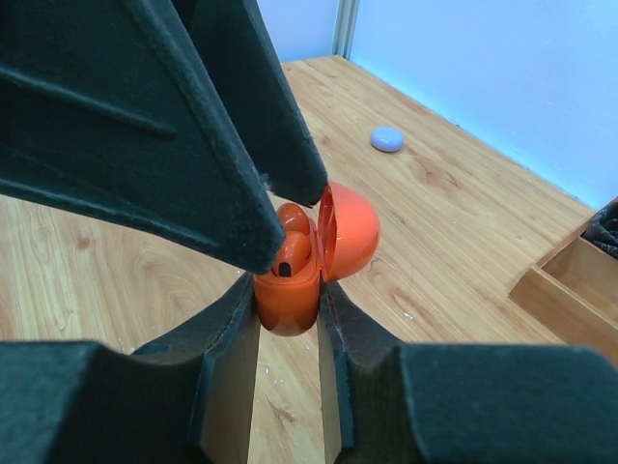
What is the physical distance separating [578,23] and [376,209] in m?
0.36

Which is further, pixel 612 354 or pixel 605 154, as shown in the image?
pixel 605 154

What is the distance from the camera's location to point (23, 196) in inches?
3.12

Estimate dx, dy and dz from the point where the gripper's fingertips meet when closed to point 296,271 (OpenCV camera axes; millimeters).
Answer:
(4, -7, -38)

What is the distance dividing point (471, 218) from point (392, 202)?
0.10 metres

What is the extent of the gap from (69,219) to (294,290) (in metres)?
0.39

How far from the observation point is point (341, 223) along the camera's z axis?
110 millimetres

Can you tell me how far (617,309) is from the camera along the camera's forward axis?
0.38 meters

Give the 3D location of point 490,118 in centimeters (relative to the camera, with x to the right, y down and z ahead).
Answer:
(31.0, -18.7, 62.8)

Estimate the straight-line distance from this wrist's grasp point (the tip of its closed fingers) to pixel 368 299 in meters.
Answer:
0.23

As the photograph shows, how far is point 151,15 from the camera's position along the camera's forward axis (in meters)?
0.07

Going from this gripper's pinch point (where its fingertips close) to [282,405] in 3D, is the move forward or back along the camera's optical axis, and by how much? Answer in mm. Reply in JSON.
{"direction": "forward", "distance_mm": 137}

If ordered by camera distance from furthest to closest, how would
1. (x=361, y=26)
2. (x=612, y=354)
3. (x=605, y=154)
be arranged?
(x=361, y=26), (x=605, y=154), (x=612, y=354)

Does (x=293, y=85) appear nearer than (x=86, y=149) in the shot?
No

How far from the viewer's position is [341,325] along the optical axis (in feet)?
0.30

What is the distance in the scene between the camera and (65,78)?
75 millimetres

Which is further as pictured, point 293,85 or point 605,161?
point 293,85

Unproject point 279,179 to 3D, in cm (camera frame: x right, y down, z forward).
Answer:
(-0.9, -1.8, 13.4)

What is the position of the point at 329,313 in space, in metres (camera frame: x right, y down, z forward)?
(0.006, 0.022, 0.100)

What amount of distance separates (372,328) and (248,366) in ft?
0.13

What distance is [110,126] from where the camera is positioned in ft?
0.25

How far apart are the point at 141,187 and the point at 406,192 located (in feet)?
1.47

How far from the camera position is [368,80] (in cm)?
75.4

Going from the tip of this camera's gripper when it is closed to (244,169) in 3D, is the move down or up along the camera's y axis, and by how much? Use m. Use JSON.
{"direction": "up", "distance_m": 0.032}

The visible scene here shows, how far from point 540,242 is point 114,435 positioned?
1.682 ft

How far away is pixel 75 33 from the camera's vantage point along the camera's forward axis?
0.234ft

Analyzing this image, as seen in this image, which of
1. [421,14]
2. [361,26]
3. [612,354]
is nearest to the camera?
[612,354]
